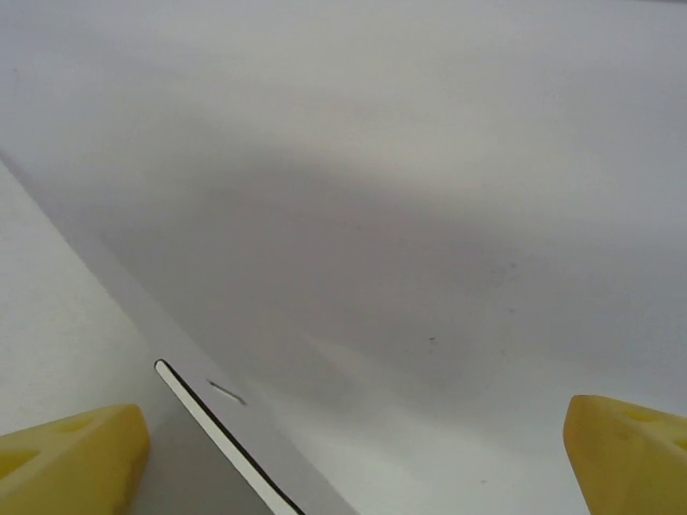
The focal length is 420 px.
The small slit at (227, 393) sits 20.1cm from the gripper's fingertips.
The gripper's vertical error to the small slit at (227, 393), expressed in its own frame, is 12.5cm down.
